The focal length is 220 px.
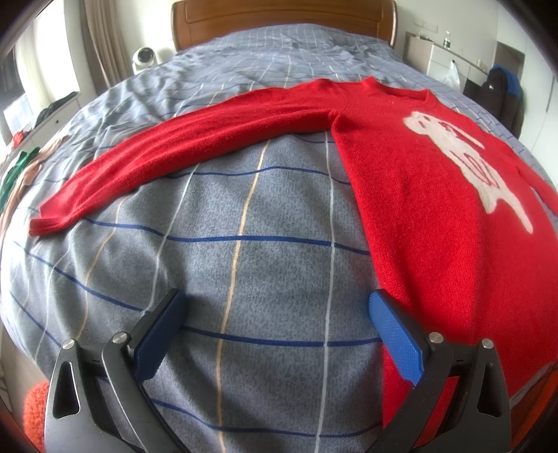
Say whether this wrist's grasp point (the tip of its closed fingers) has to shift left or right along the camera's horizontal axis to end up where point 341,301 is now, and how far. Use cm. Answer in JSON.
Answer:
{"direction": "right", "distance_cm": 3.0}

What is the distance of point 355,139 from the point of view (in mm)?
156

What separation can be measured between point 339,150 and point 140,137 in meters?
0.189

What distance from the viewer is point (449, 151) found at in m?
0.156

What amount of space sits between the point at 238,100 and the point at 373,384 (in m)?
0.274

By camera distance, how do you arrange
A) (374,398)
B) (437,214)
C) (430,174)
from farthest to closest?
(430,174), (437,214), (374,398)

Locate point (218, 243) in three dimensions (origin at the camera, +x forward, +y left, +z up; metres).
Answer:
(0.108, 0.030, -0.006)

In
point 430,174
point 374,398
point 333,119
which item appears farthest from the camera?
point 333,119

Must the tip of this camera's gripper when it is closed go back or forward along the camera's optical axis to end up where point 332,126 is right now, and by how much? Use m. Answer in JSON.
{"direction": "forward", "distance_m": 0.034}

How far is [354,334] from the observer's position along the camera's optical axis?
8.3 centimetres

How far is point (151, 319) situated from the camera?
0.071 metres

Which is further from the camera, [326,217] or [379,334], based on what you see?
[326,217]

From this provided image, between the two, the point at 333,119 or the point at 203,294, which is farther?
the point at 333,119

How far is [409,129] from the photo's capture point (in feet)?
0.587

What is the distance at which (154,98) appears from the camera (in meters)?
0.290

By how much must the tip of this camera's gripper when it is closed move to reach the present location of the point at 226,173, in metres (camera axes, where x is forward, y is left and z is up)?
(0.008, 0.033, 0.074)

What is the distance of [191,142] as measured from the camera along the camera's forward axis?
149 millimetres

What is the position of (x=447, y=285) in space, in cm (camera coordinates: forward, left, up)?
(8.6, -9.1, -2.9)

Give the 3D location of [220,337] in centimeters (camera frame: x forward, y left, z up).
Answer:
(8.5, 2.5, -4.7)

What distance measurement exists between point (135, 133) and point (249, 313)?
9.25 inches

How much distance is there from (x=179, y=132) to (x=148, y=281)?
0.445ft

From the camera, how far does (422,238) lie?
103 mm

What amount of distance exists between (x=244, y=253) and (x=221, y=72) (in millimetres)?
456

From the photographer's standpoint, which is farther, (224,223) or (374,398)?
(224,223)

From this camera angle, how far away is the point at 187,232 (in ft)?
0.370

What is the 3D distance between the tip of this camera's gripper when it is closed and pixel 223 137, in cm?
11.5

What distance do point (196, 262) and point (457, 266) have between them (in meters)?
0.143
